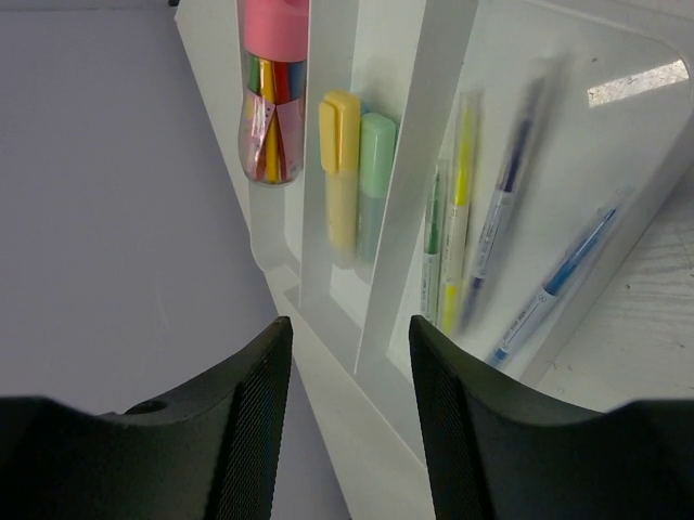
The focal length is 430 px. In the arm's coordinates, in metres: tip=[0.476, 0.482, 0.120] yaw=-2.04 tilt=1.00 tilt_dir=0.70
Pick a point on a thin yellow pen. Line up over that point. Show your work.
Thin yellow pen: pixel (266, 65)
Spot straight below the gripper: (526, 242)
Gap right in the image ≈ -0.169 m
Gap up in the image ≈ 0.063 m
Image right, in the arm's axes = (cos(yaw), sin(yaw)) = (cos(-2.04), sin(-2.04)) = (-0.452, -0.892)
Image up, in the arm's axes = (-sin(yaw), cos(yaw)) = (0.892, -0.452)
Move = gap right × image right + gap up × image up = -0.169 × (-0.452, -0.892) + 0.063 × (0.892, -0.452) = (0.133, 0.122) m
New position = tip + move = (0.476, 0.482) + (0.133, 0.122) = (0.609, 0.604) m
Distance to move = √(0.133² + 0.122²) = 0.180 m
Lined up to begin with (within 0.02 m)? 0.180 ≥ 0.02, so no
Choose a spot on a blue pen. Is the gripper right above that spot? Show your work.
Blue pen: pixel (500, 211)
Spot straight below the gripper: (526, 242)
Gap right in the image ≈ -0.016 m
Gap up in the image ≈ 0.010 m
Image right, in the arm's axes = (cos(yaw), sin(yaw)) = (cos(-2.04), sin(-2.04)) = (-0.452, -0.892)
Image up, in the arm's axes = (-sin(yaw), cos(yaw)) = (0.892, -0.452)
Move = gap right × image right + gap up × image up = -0.016 × (-0.452, -0.892) + 0.010 × (0.892, -0.452) = (0.016, 0.010) m
New position = tip + move = (0.476, 0.482) + (0.016, 0.010) = (0.492, 0.492) m
Distance to move = √(0.016² + 0.010²) = 0.019 m
Lined up (within 0.02 m)? 0.019 < 0.02, so yes
